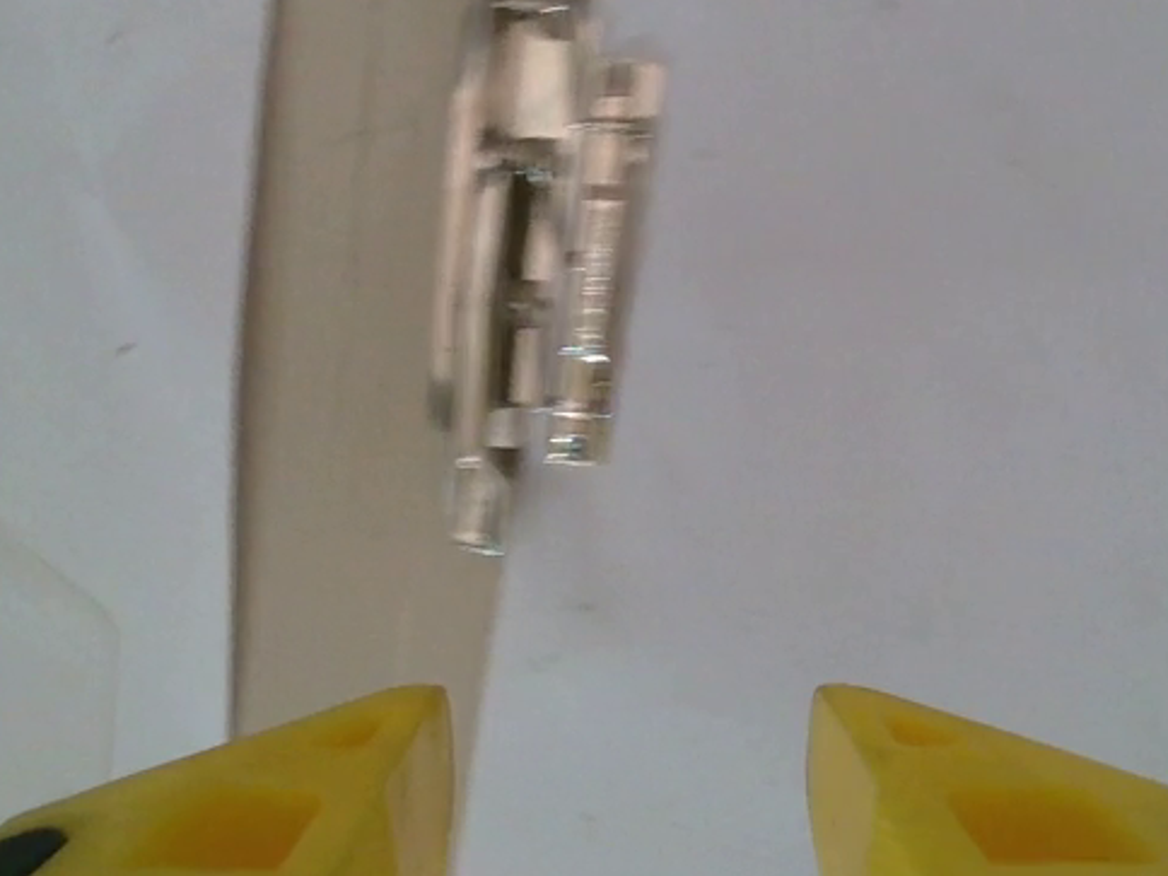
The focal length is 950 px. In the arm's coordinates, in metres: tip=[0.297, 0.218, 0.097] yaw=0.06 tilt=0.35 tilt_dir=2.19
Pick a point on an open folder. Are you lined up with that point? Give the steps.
Open folder: at (343, 95)
Going straight down, the gripper lands at: (716, 503)
Offset right in the picture: about -0.067 m
Offset up in the picture: about 0.073 m
Picture right, in the arm's axes = (cos(yaw), sin(yaw)) = (cos(0.06), sin(0.06)) = (0.998, 0.060)
Picture up, in the arm's axes = (-sin(yaw), cos(yaw)) = (-0.060, 0.998)
Move = offset right * picture right + offset up * picture up = -0.067 * (0.998, 0.060) + 0.073 * (-0.060, 0.998) = (-0.071, 0.069) m
New position = tip + move = (0.297, 0.218) + (-0.071, 0.069) = (0.226, 0.287) m
Length of the move = sqrt((-0.071)^2 + 0.069^2) = 0.099 m
Lined up (within 0.02 m)? 0.099 >= 0.02, so no
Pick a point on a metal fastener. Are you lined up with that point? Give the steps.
Metal fastener: at (536, 240)
Going straight down, the gripper lands at: (716, 503)
Offset right in the picture: about -0.032 m
Offset up in the picture: about 0.047 m
Picture right, in the arm's axes = (cos(yaw), sin(yaw)) = (cos(0.06), sin(0.06)) = (0.998, 0.060)
Picture up, in the arm's axes = (-sin(yaw), cos(yaw)) = (-0.060, 0.998)
Move = offset right * picture right + offset up * picture up = -0.032 * (0.998, 0.060) + 0.047 * (-0.060, 0.998) = (-0.035, 0.045) m
New position = tip + move = (0.297, 0.218) + (-0.035, 0.045) = (0.262, 0.263) m
Length of the move = sqrt((-0.035)^2 + 0.045^2) = 0.057 m
Lined up (within 0.02 m)? 0.057 >= 0.02, so no
